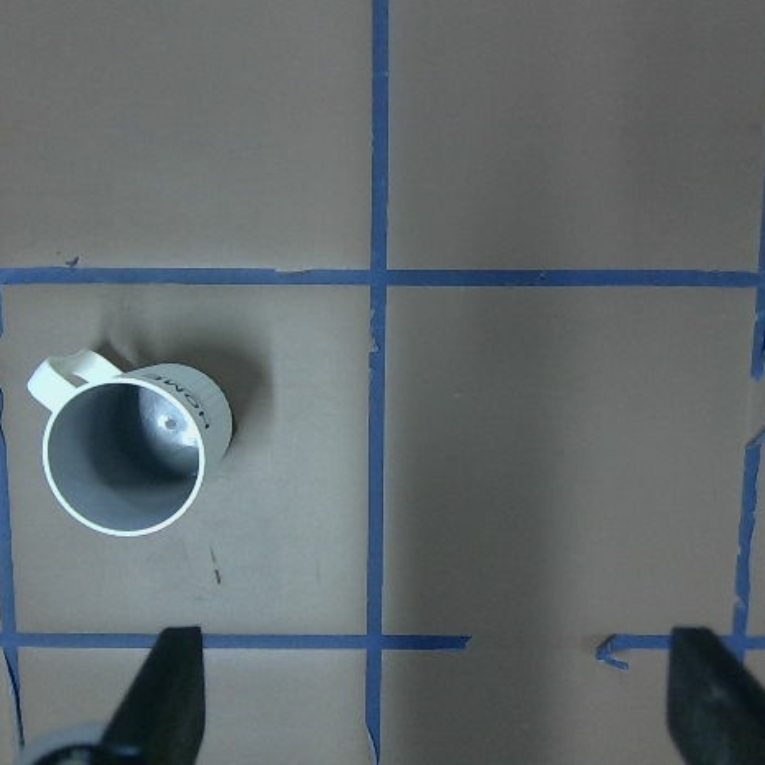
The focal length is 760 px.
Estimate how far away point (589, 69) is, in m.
0.46
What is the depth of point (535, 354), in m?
0.48
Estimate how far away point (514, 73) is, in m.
0.46
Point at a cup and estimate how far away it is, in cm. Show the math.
Location: (134, 440)
Edge pixels: (43, 456), (230, 420)
Apparent span = √((230 − 43)² + (456 − 420)²) = 190 px
True span ≈ 11.2 cm
Distance from the camera = focal length × true span ÷ apparent span = 760 × 11.2 ÷ 190 = 44.8 cm
